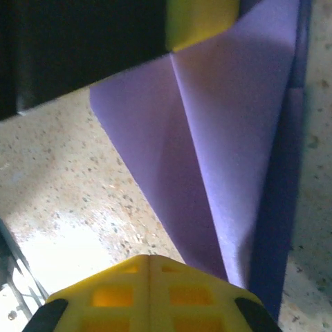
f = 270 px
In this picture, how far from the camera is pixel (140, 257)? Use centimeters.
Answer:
8.6 centimeters.
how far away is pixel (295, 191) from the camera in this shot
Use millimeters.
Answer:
85 millimeters.
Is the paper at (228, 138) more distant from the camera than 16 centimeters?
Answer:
Nope.
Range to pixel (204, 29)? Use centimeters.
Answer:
6.8 centimeters.
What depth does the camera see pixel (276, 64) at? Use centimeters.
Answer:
8.2 centimeters.
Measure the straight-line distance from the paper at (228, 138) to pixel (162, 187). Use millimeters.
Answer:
38 millimeters.
